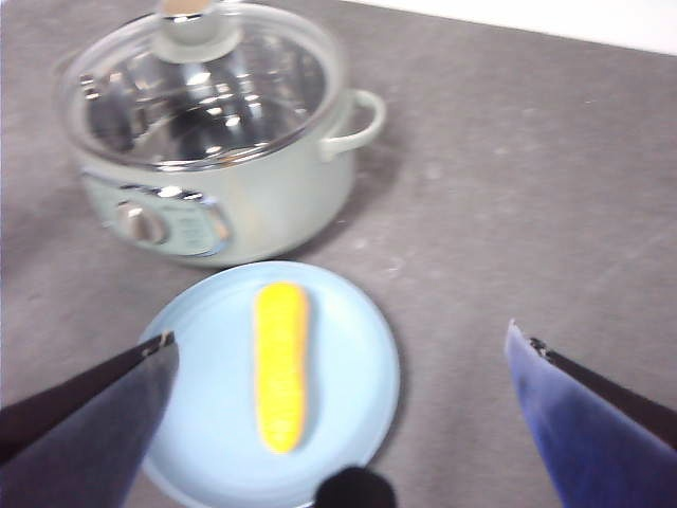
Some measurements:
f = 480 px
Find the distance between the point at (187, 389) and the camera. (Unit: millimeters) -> Approximately 364 mm
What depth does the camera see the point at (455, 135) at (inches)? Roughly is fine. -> Approximately 22 in
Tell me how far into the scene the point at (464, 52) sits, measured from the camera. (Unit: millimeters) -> Approximately 654 mm
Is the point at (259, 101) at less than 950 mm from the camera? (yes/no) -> Yes
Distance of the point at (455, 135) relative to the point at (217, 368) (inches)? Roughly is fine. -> Approximately 14 in
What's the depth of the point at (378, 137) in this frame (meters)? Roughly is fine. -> Approximately 0.55 m
